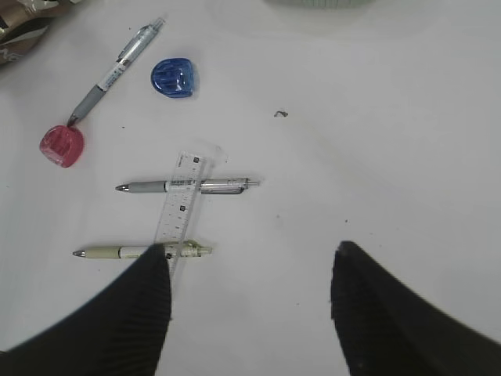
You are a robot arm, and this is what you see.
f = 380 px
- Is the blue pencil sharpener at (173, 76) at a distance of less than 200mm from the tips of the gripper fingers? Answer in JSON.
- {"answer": false}
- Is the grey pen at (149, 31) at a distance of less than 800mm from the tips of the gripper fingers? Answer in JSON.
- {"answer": true}
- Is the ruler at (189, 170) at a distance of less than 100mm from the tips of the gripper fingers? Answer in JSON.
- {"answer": false}
